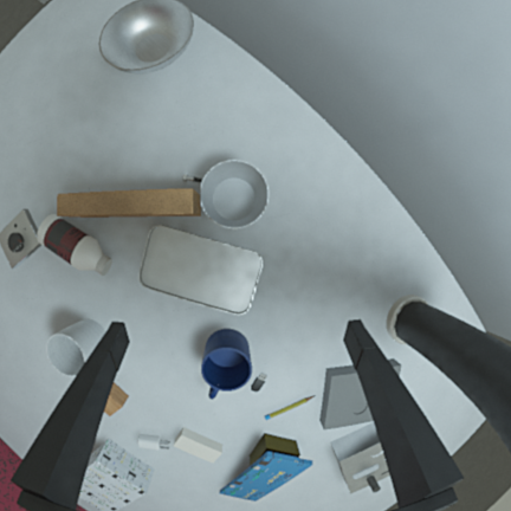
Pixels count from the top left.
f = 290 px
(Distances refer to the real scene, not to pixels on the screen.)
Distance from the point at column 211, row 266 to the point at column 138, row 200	158 mm
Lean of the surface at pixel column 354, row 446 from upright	1°
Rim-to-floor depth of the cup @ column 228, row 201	75 mm
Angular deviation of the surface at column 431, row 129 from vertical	0°
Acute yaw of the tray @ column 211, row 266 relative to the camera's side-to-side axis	16°
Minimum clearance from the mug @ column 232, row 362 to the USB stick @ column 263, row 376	36 mm
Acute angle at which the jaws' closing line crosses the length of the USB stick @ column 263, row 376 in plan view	62°
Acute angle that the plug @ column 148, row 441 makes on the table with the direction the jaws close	1°
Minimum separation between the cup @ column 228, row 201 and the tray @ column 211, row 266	30 mm
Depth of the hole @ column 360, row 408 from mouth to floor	4 mm
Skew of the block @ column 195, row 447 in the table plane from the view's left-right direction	31°
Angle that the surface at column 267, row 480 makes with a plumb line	71°
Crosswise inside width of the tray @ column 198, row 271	98 mm
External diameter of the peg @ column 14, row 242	37 mm
